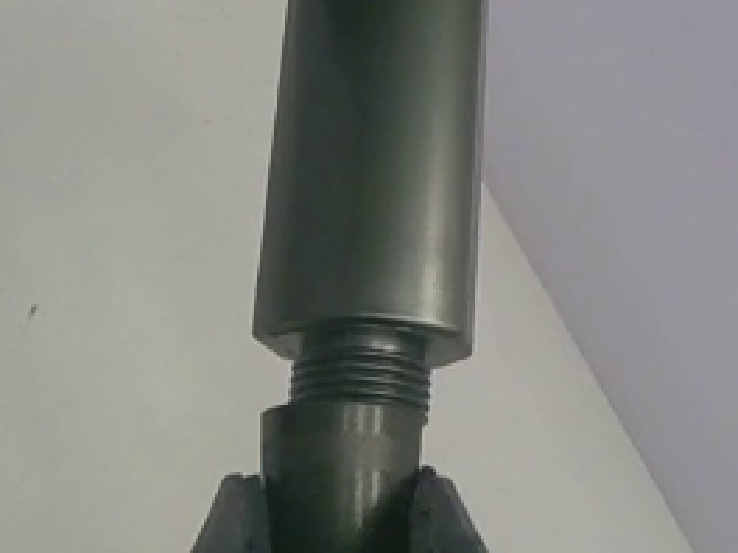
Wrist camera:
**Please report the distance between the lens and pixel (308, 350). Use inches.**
5.9 inches

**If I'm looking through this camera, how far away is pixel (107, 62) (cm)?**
52.0 centimetres

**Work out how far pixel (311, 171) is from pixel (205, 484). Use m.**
0.269 metres

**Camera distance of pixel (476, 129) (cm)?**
16.8 centimetres

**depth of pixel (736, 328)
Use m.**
0.693 metres

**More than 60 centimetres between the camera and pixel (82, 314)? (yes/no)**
no

